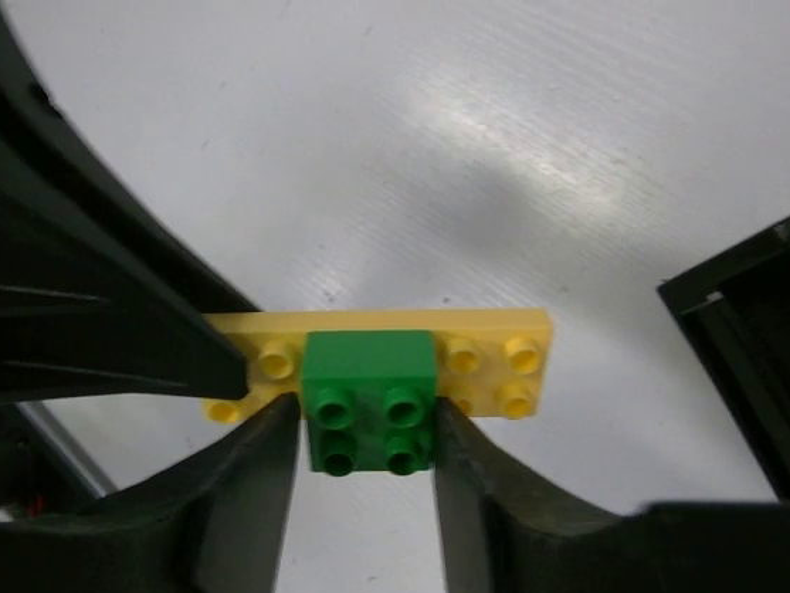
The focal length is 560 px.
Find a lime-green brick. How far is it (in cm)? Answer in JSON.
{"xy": [369, 382], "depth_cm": 12.7}
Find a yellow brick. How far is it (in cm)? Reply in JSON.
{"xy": [492, 351], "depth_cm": 14.1}
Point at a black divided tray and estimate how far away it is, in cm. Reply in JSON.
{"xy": [738, 332], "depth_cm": 21.2}
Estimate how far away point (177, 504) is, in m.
0.076
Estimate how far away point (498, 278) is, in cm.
29.5
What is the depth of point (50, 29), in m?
0.445
